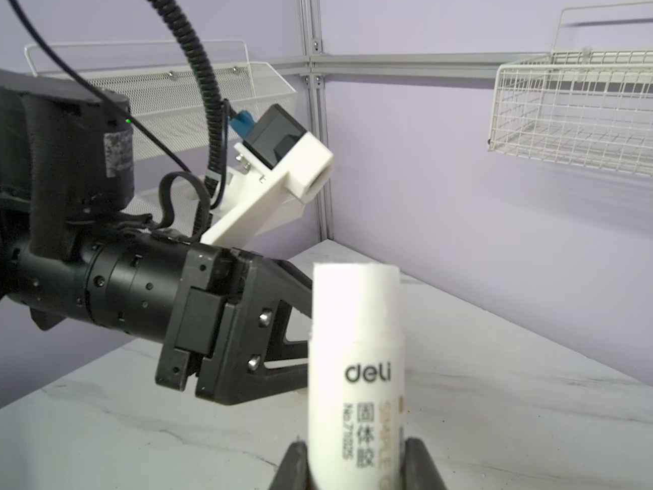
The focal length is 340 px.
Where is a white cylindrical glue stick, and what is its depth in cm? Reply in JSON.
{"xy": [357, 345], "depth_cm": 7.7}
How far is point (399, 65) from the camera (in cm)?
61.2
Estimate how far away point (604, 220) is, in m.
0.488
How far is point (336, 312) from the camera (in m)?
0.079
